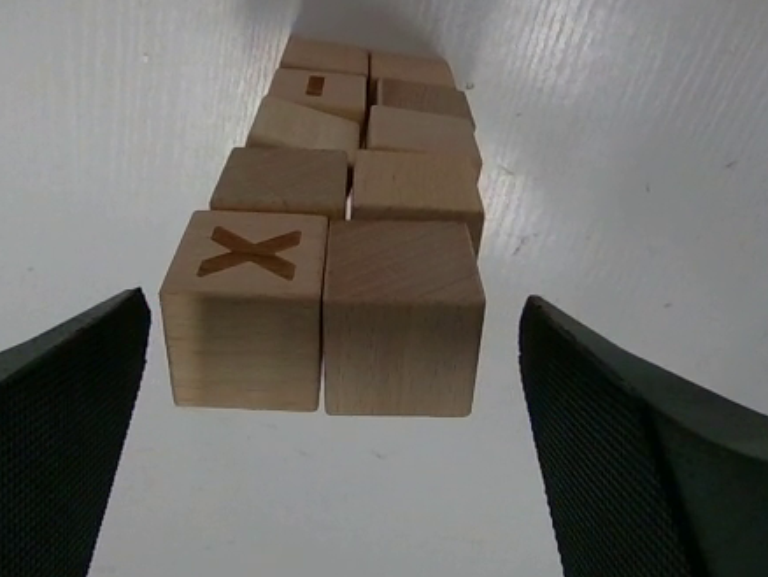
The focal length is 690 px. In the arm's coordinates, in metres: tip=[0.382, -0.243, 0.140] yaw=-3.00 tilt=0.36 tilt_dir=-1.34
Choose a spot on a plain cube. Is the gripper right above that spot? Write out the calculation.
Plain cube: pixel (402, 318)
Spot straight below the gripper: (329, 303)
Gap right in the picture ≈ 0.016 m
Gap up in the picture ≈ 0.010 m (measured in the arm's xy plane; from this camera angle, the point appears below the landing spot)
Picture right, in the arm's axes = (cos(yaw), sin(yaw)) = (cos(-3.00), sin(-3.00)) = (-0.990, -0.141)
Picture up, in the arm's axes = (-sin(yaw), cos(yaw)) = (0.141, -0.990)
Move = gap right × picture right + gap up × picture up = 0.016 × (-0.990, -0.141) + 0.010 × (0.141, -0.990) = (-0.014, -0.012) m
Target = tip + move = (0.382, -0.243) + (-0.014, -0.012) = (0.368, -0.255) m
Length of the move = √((-0.014)² + (-0.012)²) = 0.018 m
Lined up (within 0.02 m)? 0.018 < 0.02, so yes
